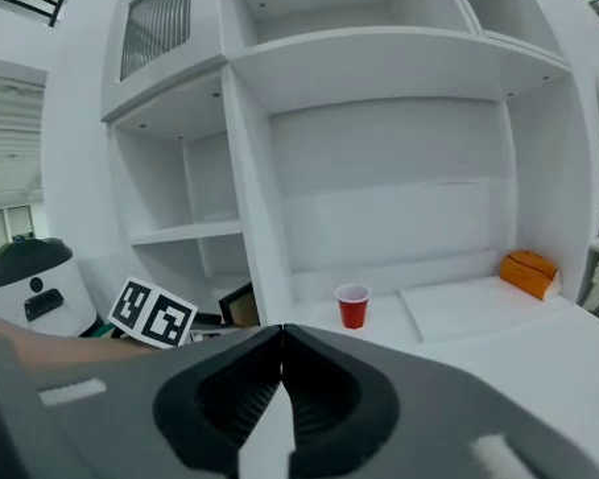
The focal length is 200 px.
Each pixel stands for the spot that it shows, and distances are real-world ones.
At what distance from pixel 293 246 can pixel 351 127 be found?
345mm

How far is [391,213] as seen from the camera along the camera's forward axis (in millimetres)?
489

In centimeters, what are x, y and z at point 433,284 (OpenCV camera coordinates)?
(36.8, 12.5, 49.2)

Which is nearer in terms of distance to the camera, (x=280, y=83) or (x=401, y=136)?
(x=280, y=83)

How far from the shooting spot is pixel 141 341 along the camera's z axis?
6.27 inches

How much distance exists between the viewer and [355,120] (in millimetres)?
447

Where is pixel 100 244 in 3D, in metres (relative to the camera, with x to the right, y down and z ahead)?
(-0.381, 0.015, 0.282)

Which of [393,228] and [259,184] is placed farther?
[393,228]

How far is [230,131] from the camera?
0.831ft

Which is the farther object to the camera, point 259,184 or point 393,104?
point 393,104

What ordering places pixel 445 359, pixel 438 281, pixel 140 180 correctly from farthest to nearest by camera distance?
1. pixel 438 281
2. pixel 140 180
3. pixel 445 359

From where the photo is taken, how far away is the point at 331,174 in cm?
48.7

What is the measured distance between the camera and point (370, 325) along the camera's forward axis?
40.0cm

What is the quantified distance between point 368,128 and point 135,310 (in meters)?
0.57

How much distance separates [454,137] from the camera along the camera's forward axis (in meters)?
0.42

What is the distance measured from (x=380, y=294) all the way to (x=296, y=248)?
0.856 ft

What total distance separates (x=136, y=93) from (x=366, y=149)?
506 millimetres

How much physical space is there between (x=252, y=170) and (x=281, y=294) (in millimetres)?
254

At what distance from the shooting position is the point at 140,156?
0.35 meters

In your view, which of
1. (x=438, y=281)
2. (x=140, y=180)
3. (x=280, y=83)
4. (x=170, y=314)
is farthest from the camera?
(x=438, y=281)

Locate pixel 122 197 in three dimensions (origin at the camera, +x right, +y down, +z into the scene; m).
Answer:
(-0.352, -0.082, 0.306)

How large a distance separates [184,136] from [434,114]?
0.66m

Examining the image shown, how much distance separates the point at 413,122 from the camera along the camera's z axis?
0.43 m
